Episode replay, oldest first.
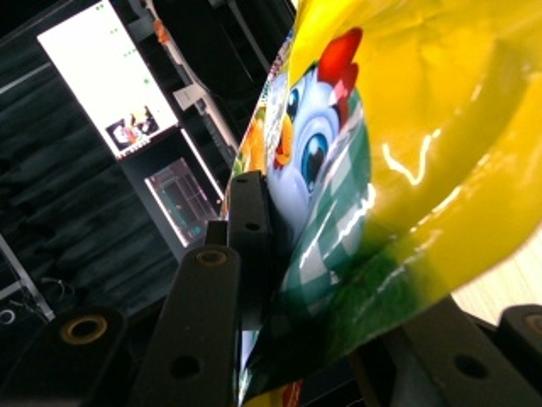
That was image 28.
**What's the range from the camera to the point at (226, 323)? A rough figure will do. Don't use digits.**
six centimetres

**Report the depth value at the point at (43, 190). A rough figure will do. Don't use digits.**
two hundred forty-two centimetres

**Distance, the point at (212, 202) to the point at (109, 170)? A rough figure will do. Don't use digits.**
ninety-four centimetres

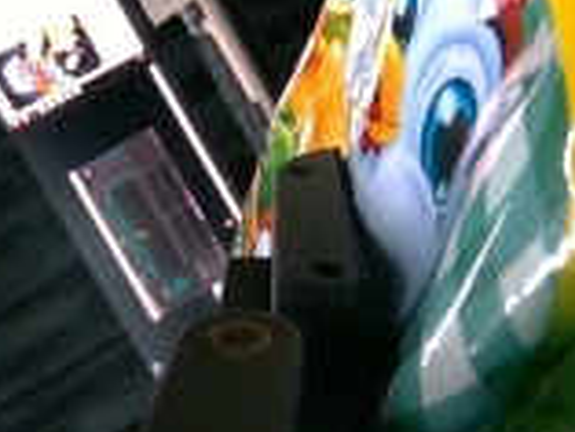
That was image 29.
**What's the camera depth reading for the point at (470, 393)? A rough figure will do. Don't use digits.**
six centimetres

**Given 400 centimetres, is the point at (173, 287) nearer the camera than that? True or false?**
true

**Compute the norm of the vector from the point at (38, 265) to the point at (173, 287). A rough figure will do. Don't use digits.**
seventy-five centimetres

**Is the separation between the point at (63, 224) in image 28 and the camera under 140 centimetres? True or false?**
false

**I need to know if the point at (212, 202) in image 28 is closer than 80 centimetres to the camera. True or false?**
false

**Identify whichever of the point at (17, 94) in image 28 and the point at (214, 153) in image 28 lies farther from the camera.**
the point at (17, 94) in image 28

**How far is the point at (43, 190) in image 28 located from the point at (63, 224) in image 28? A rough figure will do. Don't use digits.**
twenty-six centimetres

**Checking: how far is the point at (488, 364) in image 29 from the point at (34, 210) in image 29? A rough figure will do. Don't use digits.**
two hundred fifty-eight centimetres

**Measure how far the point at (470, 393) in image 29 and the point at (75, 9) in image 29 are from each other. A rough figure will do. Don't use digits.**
one hundred ninety-three centimetres

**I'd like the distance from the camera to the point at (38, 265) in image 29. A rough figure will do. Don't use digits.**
two hundred fifty-four centimetres

